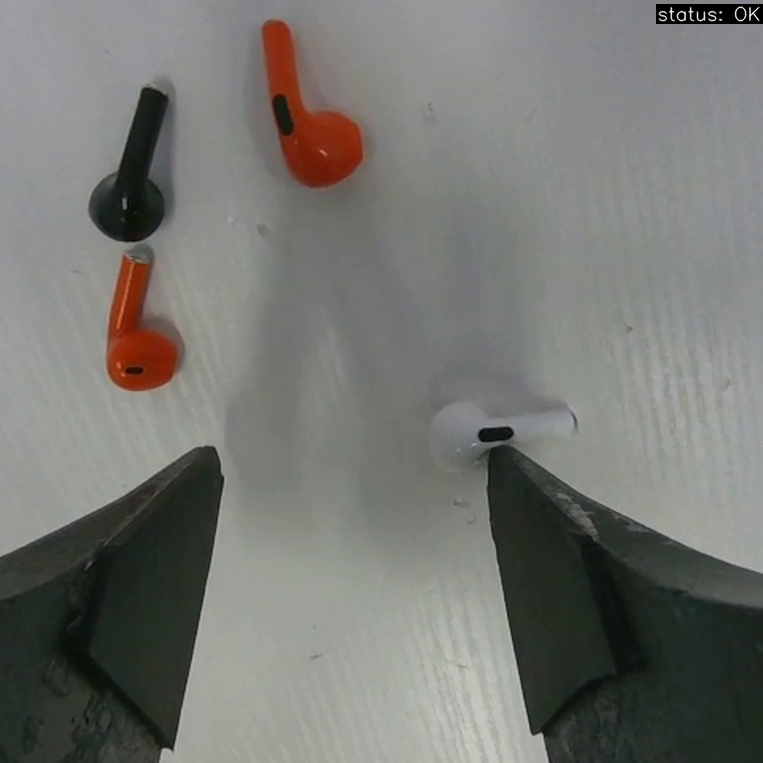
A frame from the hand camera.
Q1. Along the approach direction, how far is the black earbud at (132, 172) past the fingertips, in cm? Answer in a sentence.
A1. Depth-wise, along the approach, the black earbud at (132, 172) lies in front of the fingers by 3.7 cm.

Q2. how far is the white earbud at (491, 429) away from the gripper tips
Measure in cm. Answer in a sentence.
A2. The separation between the fingertips and the white earbud at (491, 429) measures 3.4 cm.

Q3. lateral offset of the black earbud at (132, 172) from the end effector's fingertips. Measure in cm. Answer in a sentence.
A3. I need to move sideways to line up with the black earbud at (132, 172), and the move is 4.5 cm left.

